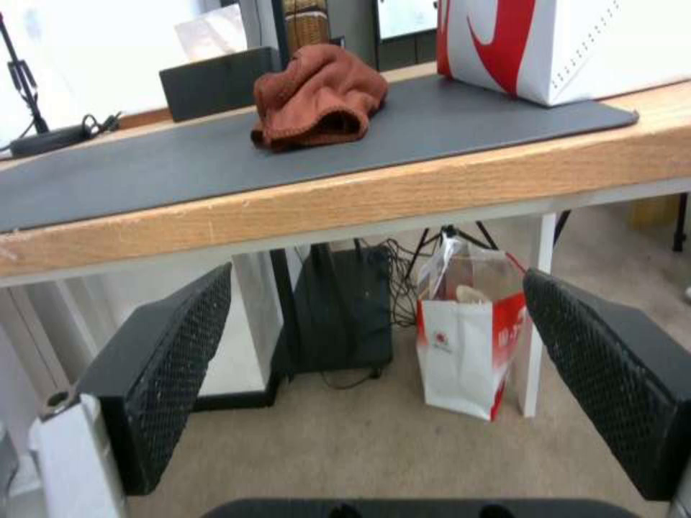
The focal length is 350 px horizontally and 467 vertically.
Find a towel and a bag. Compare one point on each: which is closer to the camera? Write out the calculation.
Towel: pixel (320, 101), depth: about 28.6 cm
Bag: pixel (468, 337), depth: about 94.8 cm
Comparison: 28.6 < 94.8
Answer: towel
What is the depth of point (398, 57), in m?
2.44
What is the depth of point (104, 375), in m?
0.07
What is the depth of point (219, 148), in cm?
37.1
